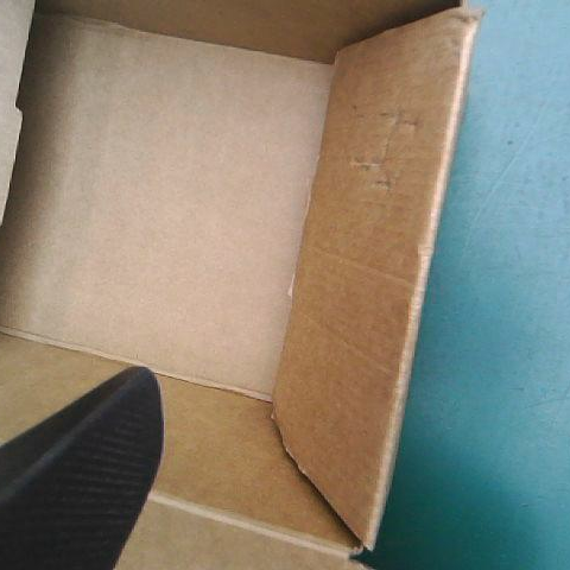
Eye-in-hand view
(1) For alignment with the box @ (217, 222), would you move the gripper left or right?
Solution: Easy: left.
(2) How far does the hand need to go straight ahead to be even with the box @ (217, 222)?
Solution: Roughly 186 mm ahead of the tips.
